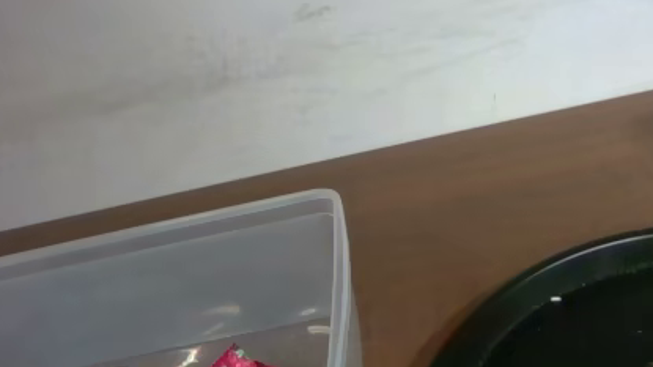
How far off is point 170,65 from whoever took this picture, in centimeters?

About 60.1 centimeters.

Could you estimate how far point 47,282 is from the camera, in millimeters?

Approximately 365 millimeters.

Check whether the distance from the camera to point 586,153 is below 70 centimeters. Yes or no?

Yes

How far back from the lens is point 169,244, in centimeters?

Around 34.9 centimeters.

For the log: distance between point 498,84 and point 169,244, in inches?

That's roughly 16.4 inches.

